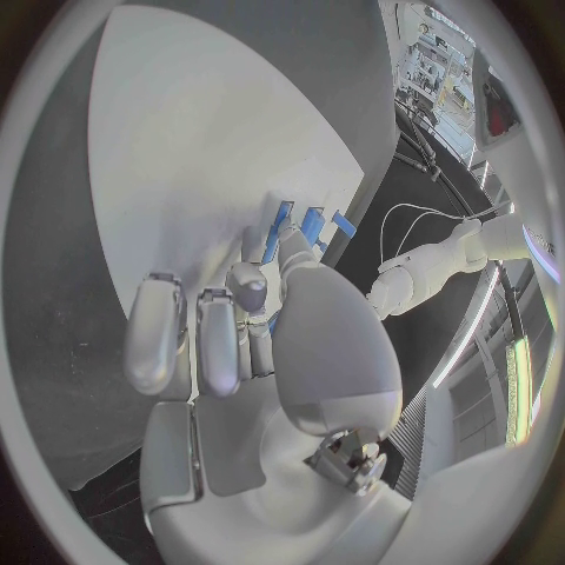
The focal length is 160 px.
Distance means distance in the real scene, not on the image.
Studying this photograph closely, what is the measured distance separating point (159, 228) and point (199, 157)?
37mm

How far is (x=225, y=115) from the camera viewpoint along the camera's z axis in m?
0.062

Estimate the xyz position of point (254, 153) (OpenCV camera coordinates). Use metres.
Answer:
(-0.014, -0.066, 0.089)

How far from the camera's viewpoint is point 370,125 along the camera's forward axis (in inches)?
7.23

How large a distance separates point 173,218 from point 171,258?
22 millimetres

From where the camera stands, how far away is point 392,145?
1.224 ft

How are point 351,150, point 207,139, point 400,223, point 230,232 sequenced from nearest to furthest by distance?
1. point 207,139
2. point 230,232
3. point 351,150
4. point 400,223

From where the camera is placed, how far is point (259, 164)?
3.81 inches

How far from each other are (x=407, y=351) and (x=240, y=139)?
127.2 cm

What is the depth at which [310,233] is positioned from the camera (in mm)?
159

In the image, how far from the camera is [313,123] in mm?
108

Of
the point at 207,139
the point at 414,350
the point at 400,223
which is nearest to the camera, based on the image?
the point at 207,139

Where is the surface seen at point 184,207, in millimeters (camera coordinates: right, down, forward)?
(-51, -33, 75)

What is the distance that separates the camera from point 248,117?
0.071m

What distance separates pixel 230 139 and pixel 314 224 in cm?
10.5

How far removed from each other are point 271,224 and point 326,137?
9.3cm

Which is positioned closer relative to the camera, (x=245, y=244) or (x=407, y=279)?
(x=245, y=244)

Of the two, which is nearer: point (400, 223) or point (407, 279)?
point (407, 279)

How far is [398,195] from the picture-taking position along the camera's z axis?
53.6 cm

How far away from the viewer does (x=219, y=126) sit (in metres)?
0.063

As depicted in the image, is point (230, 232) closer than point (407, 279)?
Yes

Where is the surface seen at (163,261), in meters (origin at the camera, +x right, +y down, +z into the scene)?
(-0.069, -0.010, 0.082)
